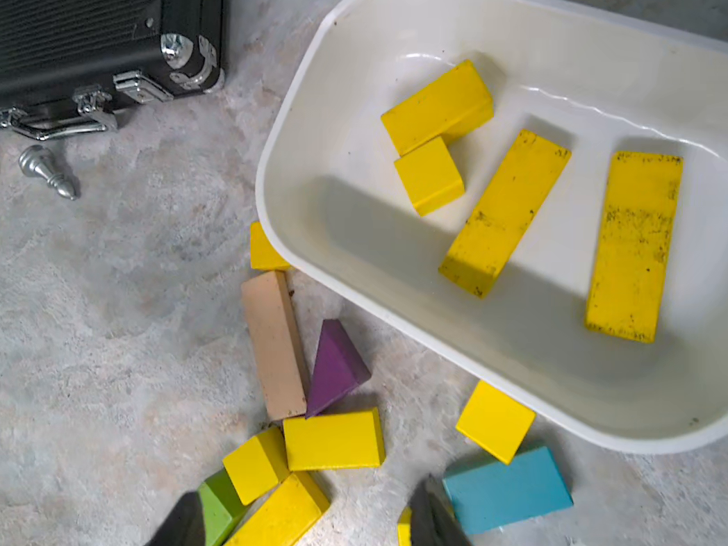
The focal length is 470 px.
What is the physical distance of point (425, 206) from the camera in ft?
0.948

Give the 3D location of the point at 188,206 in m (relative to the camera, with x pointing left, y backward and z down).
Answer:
(0.138, -0.349, -0.049)

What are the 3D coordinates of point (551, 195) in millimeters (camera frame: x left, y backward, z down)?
(-105, -288, -43)

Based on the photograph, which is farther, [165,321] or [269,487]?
[165,321]

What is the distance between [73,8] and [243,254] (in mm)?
217

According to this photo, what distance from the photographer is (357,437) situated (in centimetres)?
29.2

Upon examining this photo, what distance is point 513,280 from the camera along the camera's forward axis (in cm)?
29.0

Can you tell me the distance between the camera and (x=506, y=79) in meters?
0.295

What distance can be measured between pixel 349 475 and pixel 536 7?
0.267m

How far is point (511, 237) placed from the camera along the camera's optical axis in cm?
27.9

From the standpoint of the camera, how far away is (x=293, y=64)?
0.338m

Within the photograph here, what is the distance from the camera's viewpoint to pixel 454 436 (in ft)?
0.965

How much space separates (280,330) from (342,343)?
4.4 cm

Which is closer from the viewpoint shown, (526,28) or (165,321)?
(526,28)

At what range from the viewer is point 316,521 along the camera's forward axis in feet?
0.976

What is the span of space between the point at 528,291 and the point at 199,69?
258 millimetres

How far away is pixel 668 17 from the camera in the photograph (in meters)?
0.286

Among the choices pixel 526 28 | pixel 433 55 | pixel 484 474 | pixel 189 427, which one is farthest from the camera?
pixel 189 427

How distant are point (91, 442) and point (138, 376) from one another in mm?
66

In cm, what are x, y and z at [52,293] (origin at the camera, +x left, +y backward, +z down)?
(27.3, -37.5, 1.7)

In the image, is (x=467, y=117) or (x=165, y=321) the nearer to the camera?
(x=467, y=117)

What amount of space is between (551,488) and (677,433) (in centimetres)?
7.7

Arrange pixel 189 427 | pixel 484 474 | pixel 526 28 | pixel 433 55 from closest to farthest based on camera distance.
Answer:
pixel 526 28, pixel 484 474, pixel 433 55, pixel 189 427
